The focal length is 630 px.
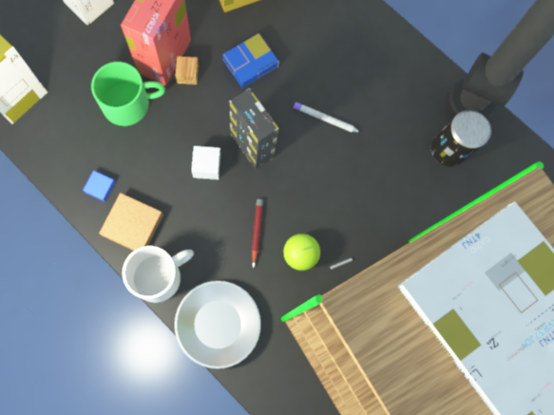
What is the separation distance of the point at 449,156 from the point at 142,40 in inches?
22.25

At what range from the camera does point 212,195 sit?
1143mm

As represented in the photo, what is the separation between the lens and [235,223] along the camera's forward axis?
1.135 m

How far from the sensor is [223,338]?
108.7cm

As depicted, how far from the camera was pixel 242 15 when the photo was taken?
4.012ft

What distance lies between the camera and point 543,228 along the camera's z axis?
0.653 m

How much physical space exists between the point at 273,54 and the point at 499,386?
766mm

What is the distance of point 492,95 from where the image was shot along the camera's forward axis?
1078 mm

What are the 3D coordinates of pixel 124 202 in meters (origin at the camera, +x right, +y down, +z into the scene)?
(-0.269, -0.008, 1.099)

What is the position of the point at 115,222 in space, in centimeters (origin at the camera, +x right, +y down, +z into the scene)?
(-28.2, 2.7, 109.1)

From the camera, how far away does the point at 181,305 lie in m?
1.074

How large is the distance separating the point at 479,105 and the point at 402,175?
18.0 centimetres

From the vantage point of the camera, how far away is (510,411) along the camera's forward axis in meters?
0.595

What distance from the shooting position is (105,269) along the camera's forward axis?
5.632 feet

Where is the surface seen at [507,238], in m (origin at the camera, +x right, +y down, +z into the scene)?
(0.224, 0.030, 0.630)
